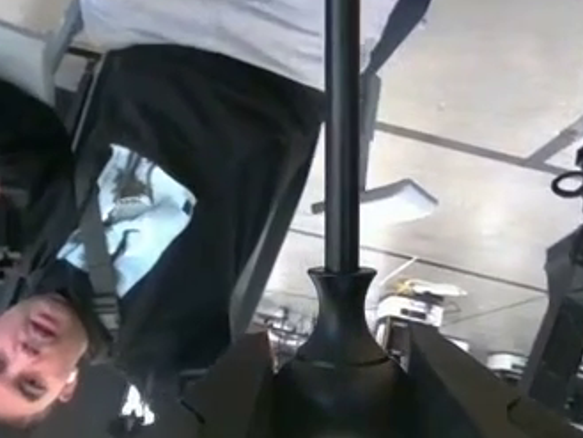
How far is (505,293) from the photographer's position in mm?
4509

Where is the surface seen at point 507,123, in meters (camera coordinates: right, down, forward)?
(0.839, -0.370, 2.277)

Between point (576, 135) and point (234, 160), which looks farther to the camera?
point (576, 135)

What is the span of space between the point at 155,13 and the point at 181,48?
69mm

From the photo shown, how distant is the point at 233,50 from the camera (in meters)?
0.918

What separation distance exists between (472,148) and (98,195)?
192.0cm

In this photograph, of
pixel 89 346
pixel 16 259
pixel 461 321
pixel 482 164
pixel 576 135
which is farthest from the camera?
pixel 461 321

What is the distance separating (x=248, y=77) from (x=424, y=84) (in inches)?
53.11

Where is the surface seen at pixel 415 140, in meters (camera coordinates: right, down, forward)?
(0.543, -0.340, 2.567)

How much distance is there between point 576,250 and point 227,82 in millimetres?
585

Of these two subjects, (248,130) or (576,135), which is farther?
(576,135)

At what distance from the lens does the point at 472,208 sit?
123.85 inches

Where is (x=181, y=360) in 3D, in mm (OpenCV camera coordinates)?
(-192, 247, 985)

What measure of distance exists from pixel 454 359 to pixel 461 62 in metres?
2.058

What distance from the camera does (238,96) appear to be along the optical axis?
36.87 inches

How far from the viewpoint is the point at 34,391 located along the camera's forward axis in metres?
0.939

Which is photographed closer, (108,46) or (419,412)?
(419,412)

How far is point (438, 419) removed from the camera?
0.249ft

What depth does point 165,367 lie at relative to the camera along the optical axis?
97.9 cm

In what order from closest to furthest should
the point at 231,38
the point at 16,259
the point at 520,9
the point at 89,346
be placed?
1. the point at 16,259
2. the point at 231,38
3. the point at 89,346
4. the point at 520,9

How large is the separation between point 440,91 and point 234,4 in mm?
1471

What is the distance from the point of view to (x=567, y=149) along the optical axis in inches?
93.10

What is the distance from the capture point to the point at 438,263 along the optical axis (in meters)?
4.223
